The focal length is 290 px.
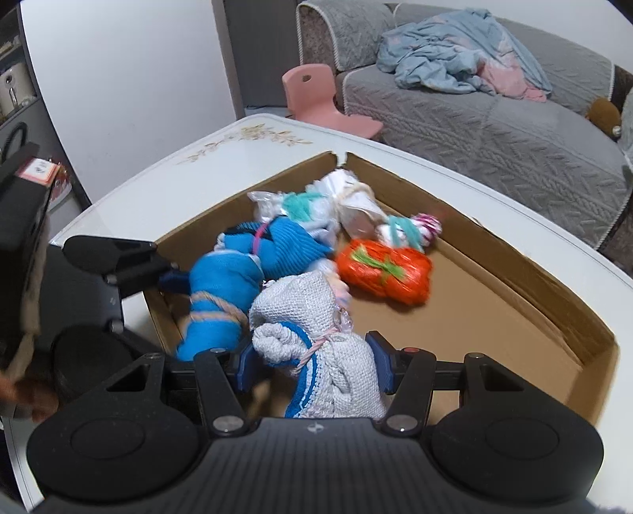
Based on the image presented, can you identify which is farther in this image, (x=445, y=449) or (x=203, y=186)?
(x=203, y=186)

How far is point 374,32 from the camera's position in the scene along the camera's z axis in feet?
3.147

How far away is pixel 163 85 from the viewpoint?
931 mm

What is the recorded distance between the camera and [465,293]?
22.5 cm

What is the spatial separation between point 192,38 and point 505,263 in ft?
4.558

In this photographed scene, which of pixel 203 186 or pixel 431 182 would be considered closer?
pixel 431 182

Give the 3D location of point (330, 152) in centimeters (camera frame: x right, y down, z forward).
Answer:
(1.7, -12.3, 28.4)

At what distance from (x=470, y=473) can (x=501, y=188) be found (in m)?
1.053

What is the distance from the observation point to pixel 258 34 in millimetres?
1139

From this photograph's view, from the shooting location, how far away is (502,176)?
0.804 metres

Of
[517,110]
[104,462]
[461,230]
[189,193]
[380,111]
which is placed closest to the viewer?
[104,462]

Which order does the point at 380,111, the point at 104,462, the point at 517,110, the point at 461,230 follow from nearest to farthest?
the point at 104,462, the point at 461,230, the point at 517,110, the point at 380,111

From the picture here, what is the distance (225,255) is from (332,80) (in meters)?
1.085

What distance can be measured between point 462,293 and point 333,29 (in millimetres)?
1143

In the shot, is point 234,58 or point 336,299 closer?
point 336,299

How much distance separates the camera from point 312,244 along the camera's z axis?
0.217m

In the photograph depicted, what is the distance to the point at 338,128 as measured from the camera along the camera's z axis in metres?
0.963

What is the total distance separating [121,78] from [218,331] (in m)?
1.229

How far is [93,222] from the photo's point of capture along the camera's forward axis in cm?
37.9

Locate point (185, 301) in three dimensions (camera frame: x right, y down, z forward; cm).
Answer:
(-11.0, 2.5, 23.3)

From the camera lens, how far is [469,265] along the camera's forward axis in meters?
0.233

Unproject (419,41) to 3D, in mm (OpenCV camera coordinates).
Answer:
(416, -919, 844)

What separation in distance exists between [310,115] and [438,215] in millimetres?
916
